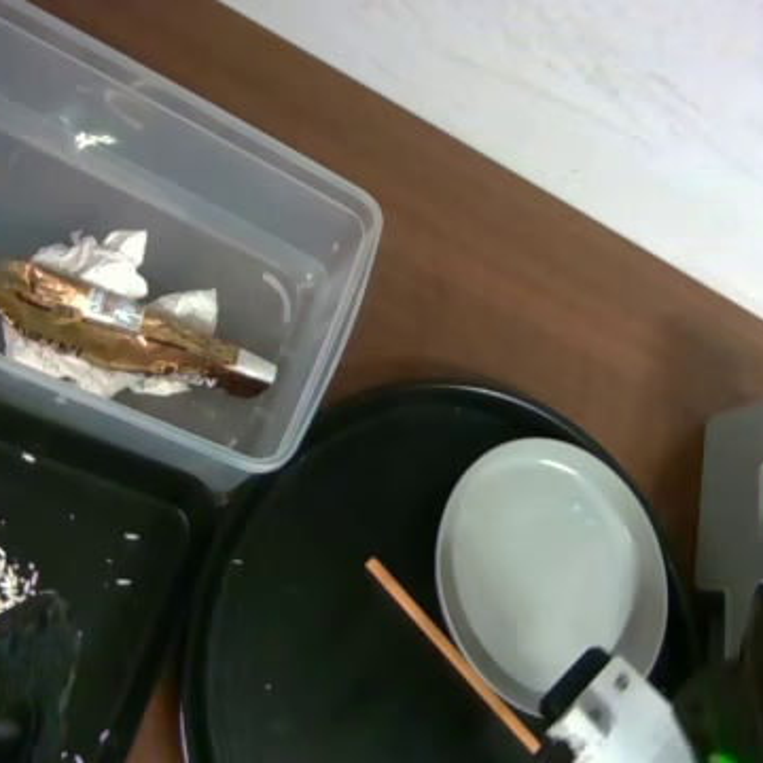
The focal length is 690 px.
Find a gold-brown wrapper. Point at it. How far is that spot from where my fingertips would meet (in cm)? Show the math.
Where the fingertips would meet: at (411, 627), depth: about 9.5 cm
Gold-brown wrapper: at (68, 314), depth: about 36.5 cm
Ahead = object depth - fingertip depth = 36.5 - 9.5 = 27.0 cm
Right of the fingertips: about -18.5 cm
Down from the fingertips: about -7.0 cm
Distance = sqrt(ahead^2 + right^2 + down^2) = sqrt(27.0^2 + (-18.5)^2 + (-7.0)^2) = 33.5 cm
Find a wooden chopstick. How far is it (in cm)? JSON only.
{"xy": [376, 569], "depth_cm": 43.4}
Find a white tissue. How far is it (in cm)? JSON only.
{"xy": [102, 263], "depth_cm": 38.1}
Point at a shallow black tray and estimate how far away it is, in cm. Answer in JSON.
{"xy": [318, 681], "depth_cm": 40.4}
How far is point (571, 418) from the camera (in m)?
0.56
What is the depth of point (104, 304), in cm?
37.3
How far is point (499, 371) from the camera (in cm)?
54.2
